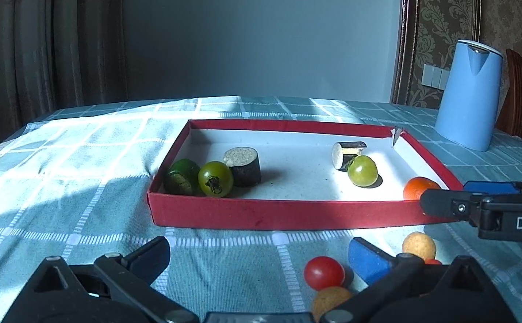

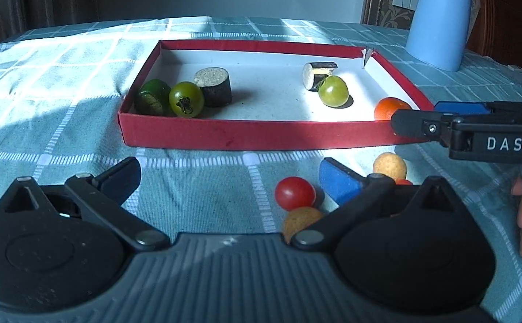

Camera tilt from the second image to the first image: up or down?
Up
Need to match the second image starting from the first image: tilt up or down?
Down
